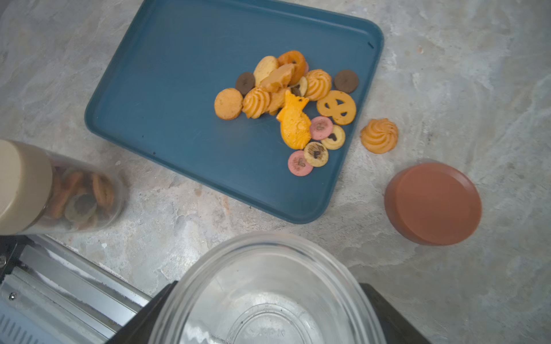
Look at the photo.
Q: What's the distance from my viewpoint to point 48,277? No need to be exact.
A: 27 cm
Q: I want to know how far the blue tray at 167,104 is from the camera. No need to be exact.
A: 29 cm
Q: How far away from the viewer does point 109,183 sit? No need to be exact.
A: 25 cm
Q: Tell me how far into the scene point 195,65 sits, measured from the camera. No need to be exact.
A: 29 cm
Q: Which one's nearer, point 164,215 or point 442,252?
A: point 442,252
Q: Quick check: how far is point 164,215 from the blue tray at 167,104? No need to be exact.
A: 15 cm
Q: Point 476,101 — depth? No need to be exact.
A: 23 cm
